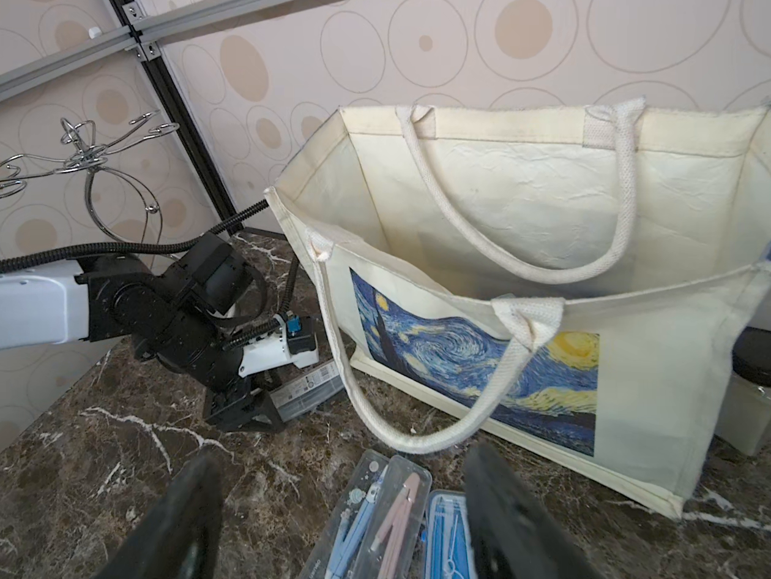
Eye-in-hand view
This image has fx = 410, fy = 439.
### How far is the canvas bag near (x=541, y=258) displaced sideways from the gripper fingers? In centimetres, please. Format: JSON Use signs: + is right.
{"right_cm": 20.0}

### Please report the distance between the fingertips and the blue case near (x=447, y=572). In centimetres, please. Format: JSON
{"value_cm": 35.3}

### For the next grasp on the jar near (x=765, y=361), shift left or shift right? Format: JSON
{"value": "right"}

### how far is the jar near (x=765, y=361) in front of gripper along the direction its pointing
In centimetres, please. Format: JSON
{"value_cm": 19.0}

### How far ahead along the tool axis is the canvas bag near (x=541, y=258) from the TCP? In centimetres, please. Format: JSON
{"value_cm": 30.1}

